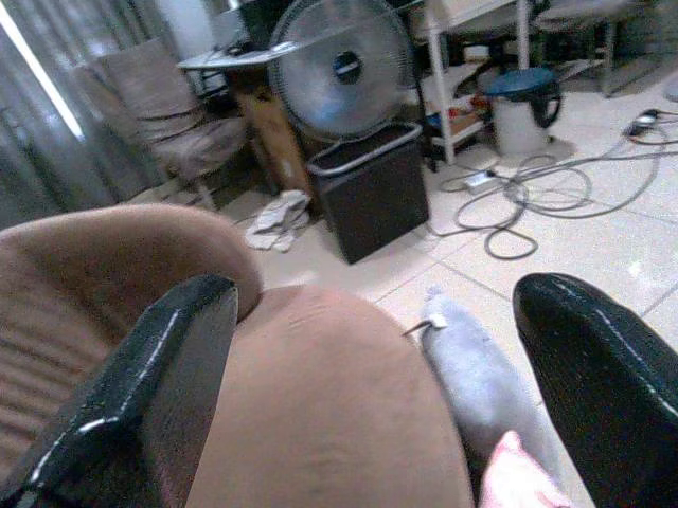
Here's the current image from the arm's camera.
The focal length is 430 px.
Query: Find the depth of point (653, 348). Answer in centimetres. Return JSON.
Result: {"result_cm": 7}
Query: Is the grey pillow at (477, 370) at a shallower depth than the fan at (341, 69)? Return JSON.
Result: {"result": true}
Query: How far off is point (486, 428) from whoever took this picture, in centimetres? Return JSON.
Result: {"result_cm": 57}
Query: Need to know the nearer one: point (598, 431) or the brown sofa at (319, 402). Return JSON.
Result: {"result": "point (598, 431)"}
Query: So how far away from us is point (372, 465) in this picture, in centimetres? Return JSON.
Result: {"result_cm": 52}
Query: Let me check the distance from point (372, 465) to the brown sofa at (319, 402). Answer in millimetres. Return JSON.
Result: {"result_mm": 119}
